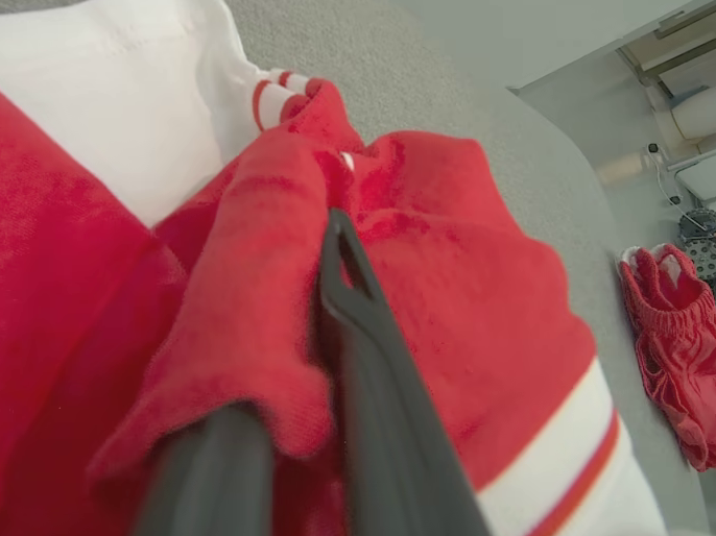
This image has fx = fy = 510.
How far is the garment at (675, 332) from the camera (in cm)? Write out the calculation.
Physical size ≈ 17.8 cm
Opposite edges: (652, 251), (715, 466)
Size in pixels = √((715 - 652)² + (466 - 251)²) = 224 px
Depth = focal length × physical size / size in pixels = 510 × 17.8 / 224 = 40.5 cm
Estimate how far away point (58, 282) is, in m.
0.10
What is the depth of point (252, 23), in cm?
20.2
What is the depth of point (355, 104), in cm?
23.9
